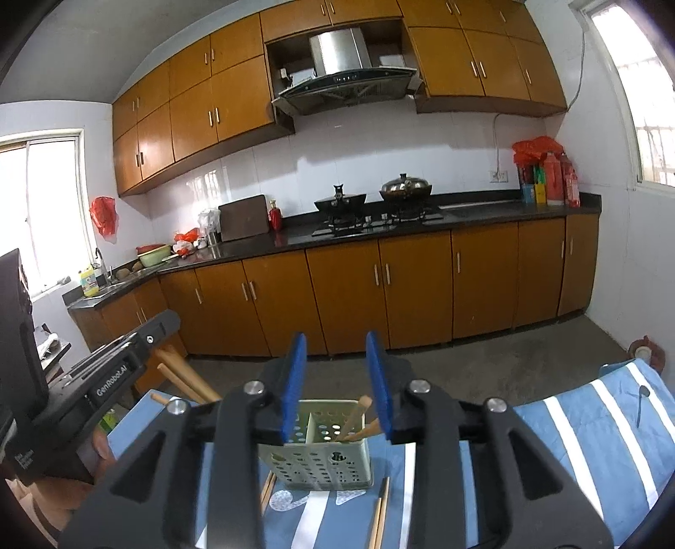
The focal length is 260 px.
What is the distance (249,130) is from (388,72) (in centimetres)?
89.6

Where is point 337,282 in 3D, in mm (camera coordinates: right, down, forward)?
(6, 38, 1386)

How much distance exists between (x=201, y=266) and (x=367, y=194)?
121.7cm

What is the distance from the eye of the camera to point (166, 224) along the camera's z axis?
6.805 feet

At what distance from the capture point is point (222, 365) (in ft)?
5.544

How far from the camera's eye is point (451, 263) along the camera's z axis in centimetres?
126.4

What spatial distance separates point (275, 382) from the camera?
0.285ft

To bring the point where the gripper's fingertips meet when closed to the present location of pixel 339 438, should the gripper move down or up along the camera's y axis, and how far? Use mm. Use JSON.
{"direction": "down", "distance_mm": 127}

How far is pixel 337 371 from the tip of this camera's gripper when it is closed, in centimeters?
144.1

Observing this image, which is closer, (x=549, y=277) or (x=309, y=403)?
(x=309, y=403)

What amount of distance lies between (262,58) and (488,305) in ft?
6.796

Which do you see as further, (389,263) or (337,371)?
(337,371)

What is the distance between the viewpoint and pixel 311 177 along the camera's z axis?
1768mm

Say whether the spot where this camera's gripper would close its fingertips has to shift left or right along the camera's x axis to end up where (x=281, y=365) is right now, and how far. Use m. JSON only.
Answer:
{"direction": "left", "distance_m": 0.023}

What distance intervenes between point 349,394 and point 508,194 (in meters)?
1.765

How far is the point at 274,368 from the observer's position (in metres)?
0.095

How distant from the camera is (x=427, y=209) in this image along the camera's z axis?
63.76 inches

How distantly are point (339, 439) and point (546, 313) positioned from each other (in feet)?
5.614

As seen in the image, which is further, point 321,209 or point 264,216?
point 264,216

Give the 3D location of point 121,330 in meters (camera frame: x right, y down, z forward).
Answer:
(-1.328, 0.336, 1.166)

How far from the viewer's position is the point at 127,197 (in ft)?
5.757

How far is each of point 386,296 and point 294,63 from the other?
5.970 ft

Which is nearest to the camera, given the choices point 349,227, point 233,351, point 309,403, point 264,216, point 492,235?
point 309,403

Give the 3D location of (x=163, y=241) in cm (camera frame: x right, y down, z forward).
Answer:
(-169.6, -33.7, 213.2)

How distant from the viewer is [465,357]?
132.2cm

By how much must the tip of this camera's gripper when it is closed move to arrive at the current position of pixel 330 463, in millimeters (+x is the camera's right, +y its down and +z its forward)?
(-8, 179, 111)

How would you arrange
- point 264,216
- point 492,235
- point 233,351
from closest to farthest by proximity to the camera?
point 492,235 < point 233,351 < point 264,216
